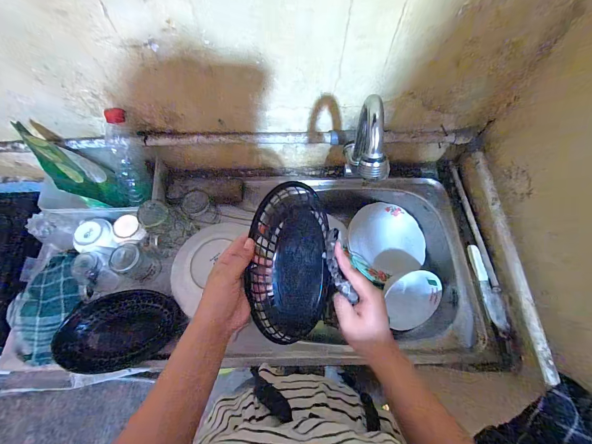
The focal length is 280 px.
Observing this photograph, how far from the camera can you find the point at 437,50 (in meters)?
0.432

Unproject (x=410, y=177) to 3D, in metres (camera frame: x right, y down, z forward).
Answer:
(0.290, -0.112, 0.699)

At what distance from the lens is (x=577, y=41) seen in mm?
407

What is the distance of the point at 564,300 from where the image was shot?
0.438 metres

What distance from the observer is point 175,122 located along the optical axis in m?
0.545

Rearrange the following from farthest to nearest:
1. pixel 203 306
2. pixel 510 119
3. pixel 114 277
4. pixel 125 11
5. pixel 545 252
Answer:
pixel 114 277 → pixel 510 119 → pixel 545 252 → pixel 125 11 → pixel 203 306

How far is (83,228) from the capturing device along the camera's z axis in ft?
1.900

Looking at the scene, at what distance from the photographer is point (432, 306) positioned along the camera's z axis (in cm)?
64.4

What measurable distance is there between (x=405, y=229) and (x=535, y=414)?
1.393 ft

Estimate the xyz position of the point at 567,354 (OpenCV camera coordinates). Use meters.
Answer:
(0.426, 0.209, 0.434)

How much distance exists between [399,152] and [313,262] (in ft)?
1.481

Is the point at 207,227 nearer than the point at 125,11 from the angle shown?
No

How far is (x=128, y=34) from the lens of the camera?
403 millimetres

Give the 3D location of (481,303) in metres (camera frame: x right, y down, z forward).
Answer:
(0.379, 0.166, 0.565)

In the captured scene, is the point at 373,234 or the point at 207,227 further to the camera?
the point at 373,234

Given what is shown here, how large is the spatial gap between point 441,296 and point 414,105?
42.4 cm

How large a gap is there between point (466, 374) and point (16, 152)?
3.388ft

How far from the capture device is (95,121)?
1.778 feet

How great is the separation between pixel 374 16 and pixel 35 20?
1.564 ft

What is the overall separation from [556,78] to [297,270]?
51.6 centimetres

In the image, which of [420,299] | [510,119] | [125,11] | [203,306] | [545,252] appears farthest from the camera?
[420,299]

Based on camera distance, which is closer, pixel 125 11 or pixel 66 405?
pixel 125 11

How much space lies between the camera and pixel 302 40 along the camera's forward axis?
1.375ft
